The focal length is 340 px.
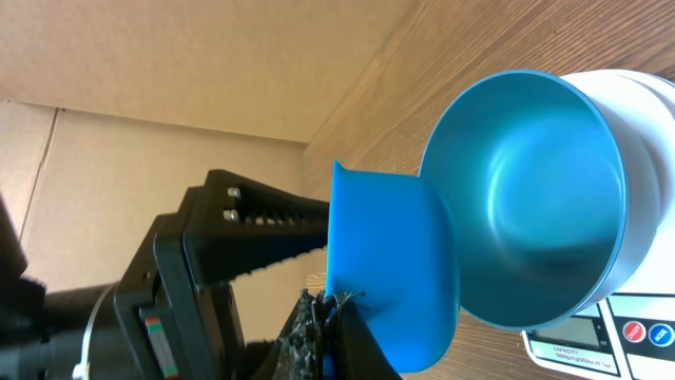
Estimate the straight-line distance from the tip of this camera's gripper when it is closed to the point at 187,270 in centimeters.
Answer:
5.5

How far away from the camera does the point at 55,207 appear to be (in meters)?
0.731

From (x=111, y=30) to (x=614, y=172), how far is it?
2.223 ft

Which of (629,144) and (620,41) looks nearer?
(629,144)

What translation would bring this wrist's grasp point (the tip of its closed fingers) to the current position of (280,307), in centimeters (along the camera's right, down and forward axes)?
(-13.8, 26.8, 77.0)

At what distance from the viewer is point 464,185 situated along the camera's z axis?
0.306 metres

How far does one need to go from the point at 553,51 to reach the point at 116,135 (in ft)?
2.854

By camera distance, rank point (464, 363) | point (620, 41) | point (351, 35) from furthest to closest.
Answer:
1. point (351, 35)
2. point (464, 363)
3. point (620, 41)

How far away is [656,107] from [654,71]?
0.168 feet

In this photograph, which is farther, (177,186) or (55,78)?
(177,186)

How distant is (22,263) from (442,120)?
0.273 meters

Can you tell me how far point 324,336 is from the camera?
0.070 meters

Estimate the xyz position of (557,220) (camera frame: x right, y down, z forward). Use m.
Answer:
(0.166, 0.024, 0.253)

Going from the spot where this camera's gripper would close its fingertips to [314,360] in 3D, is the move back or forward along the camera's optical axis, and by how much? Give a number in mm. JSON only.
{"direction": "back", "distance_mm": 35}

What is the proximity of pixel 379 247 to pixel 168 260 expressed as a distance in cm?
7.0

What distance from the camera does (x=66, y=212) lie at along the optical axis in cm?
73.7

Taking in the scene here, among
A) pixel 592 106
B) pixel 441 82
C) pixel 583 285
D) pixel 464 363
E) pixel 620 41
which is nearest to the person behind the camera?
pixel 592 106

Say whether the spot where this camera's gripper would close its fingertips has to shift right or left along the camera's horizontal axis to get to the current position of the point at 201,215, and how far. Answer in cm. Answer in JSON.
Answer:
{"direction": "left", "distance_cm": 4.8}

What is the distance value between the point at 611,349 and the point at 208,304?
0.267 m

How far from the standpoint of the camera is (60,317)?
13.8 centimetres

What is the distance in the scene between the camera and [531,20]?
324 millimetres

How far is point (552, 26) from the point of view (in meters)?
0.303

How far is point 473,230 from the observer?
0.985 feet

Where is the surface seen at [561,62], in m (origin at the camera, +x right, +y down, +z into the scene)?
(0.196, -0.108, 0.293)

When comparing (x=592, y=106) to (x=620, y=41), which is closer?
(x=592, y=106)

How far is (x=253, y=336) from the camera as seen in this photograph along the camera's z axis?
0.826m

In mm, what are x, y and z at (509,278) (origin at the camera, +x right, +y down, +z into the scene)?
(137, 70, 266)
